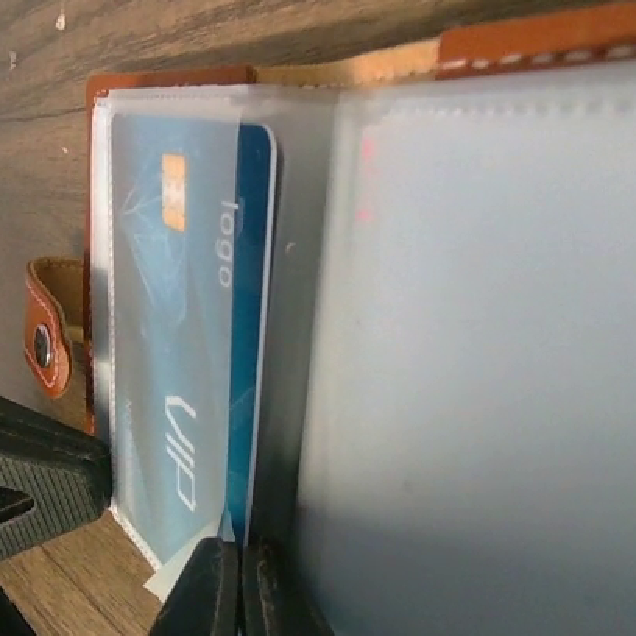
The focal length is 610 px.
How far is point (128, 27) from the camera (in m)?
0.13
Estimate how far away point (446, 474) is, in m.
0.08
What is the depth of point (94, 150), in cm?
12.3
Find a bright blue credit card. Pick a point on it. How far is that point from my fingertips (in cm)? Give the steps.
Where the fingertips would meet: pixel (240, 575), depth: about 9.5 cm
Bright blue credit card: pixel (194, 180), depth: about 9.3 cm
Forward = object depth - fingertip depth = 9.3 - 9.5 = -0.2 cm
Right of the fingertips: about -0.7 cm
Down from the fingertips: about -6.1 cm
Distance = sqrt(forward^2 + right^2 + down^2) = sqrt((-0.2)^2 + (-0.7)^2 + (-6.1)^2) = 6.1 cm
